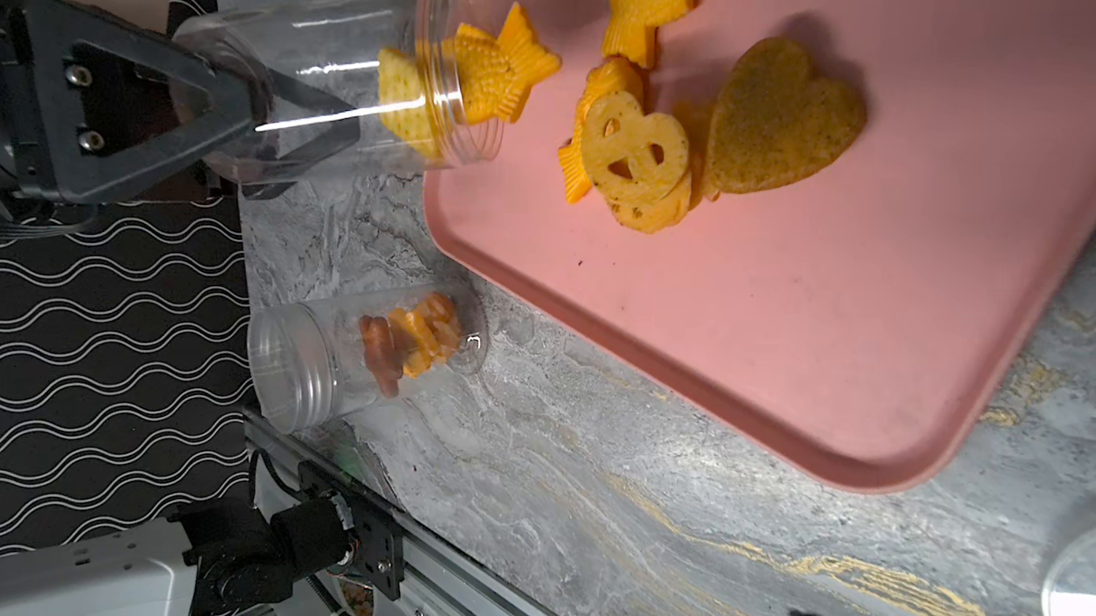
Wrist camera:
Which side edge of the image is the pink tray seen at (835, 307) close to, left or right?

right

Which way should I slide the crop box to centre the pink tray seen at (835, 307), left or right?

right

